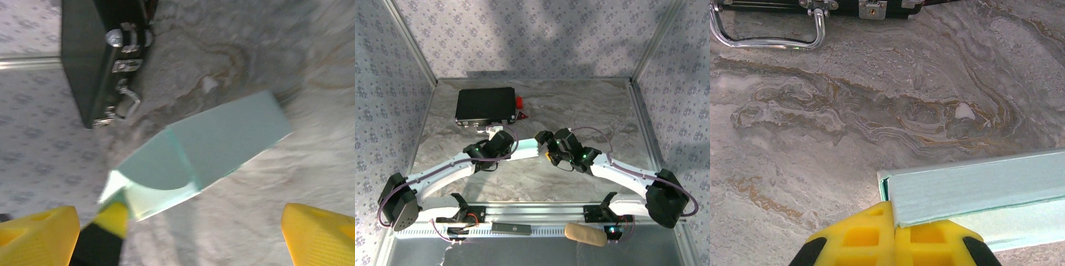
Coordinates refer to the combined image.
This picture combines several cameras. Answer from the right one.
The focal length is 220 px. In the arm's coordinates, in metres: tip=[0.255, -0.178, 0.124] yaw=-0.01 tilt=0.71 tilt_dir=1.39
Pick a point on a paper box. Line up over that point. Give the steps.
Paper box: at (976, 188)
Going straight down, the gripper lands at: (876, 201)
Gap right in the picture ~ 0.034 m
Gap up in the picture ~ 0.011 m
Picture right, in the arm's axes = (cos(yaw), sin(yaw)) = (cos(-0.01), sin(-0.01)) = (1.000, -0.010)
Picture up, in the arm's axes = (-sin(yaw), cos(yaw)) = (0.010, 1.000)
Move = gap right * picture right + gap up * picture up = 0.034 * (1.000, -0.010) + 0.011 * (0.010, 1.000) = (0.034, 0.011) m
New position = tip + move = (0.255, -0.178) + (0.034, 0.011) = (0.289, -0.167) m
Length of the move = sqrt(0.034**2 + 0.011**2) = 0.036 m
Lined up before the move (within 0.02 m)? 0.036 >= 0.02, so no
